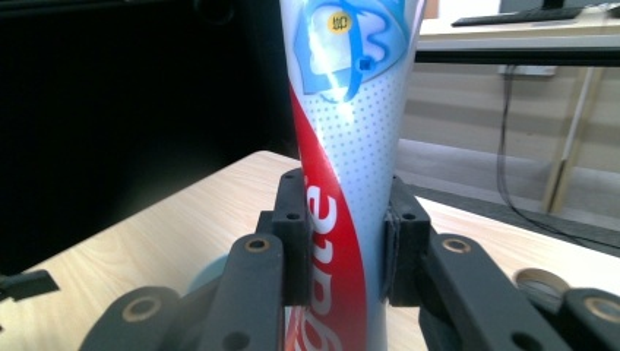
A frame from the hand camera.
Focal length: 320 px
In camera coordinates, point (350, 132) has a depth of 0.066m.
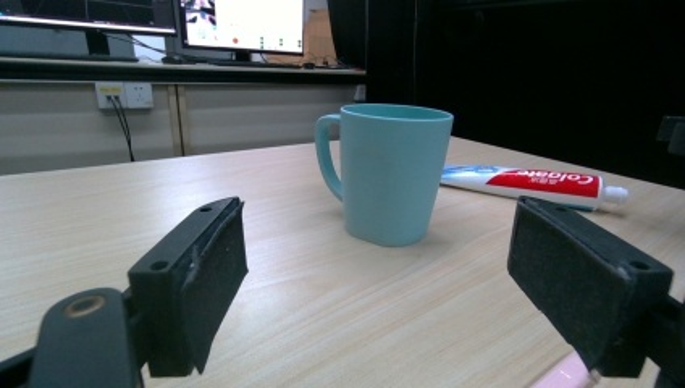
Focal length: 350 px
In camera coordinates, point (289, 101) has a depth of 1.628m.
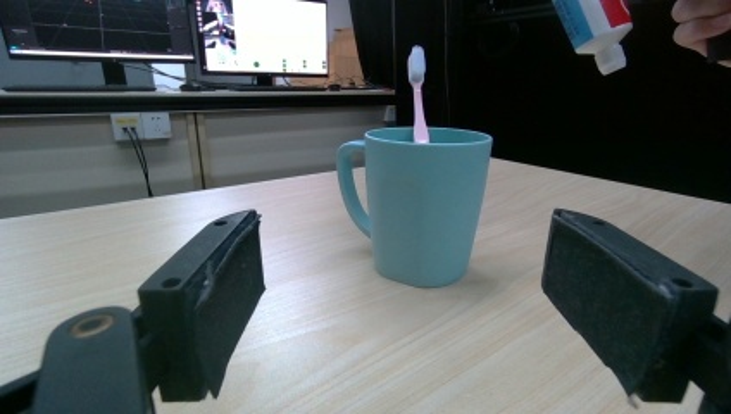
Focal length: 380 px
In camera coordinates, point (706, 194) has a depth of 0.957m.
